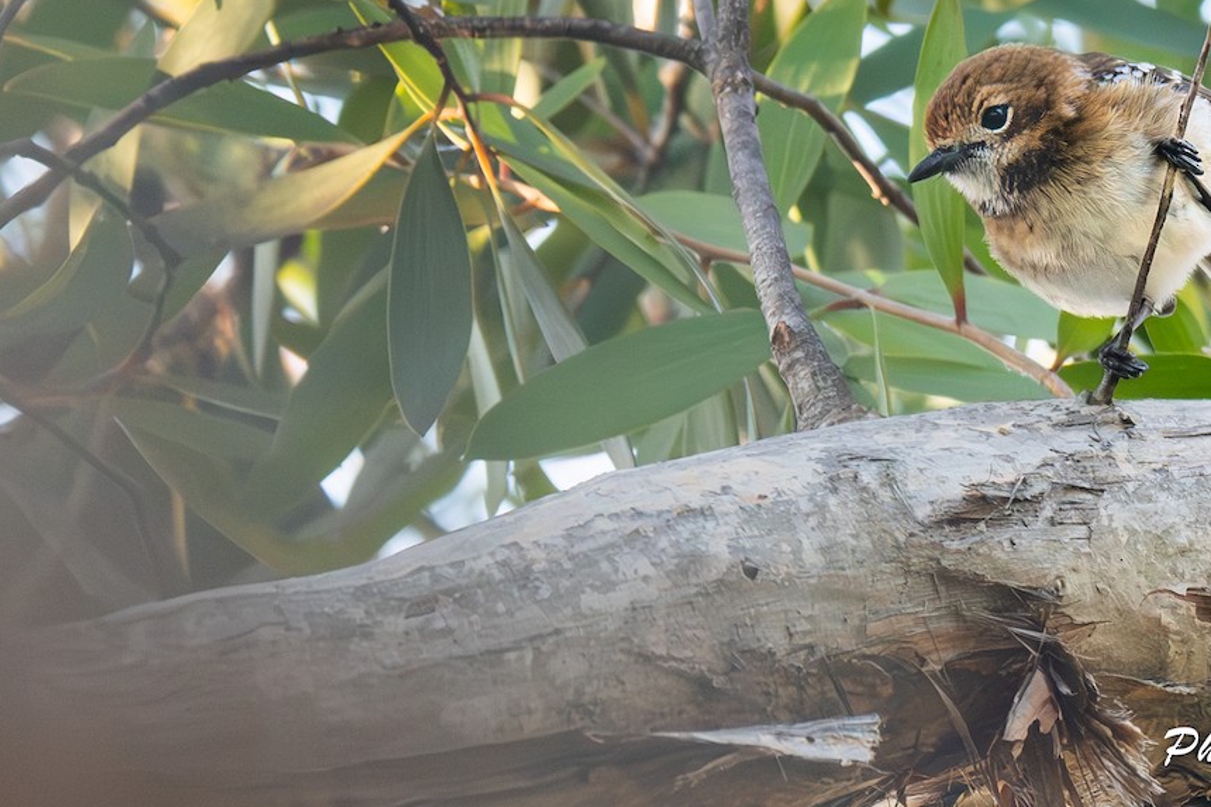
Q1. Tell me the width of the narrow lanceolate leaf located at x=183, y=113 in the real world.
A1. I'd estimate 15 millimeters.

Q2. What is the maximum extent of the narrow lanceolate leaf located at x=183, y=113?
A2. It's about 79 millimeters long.

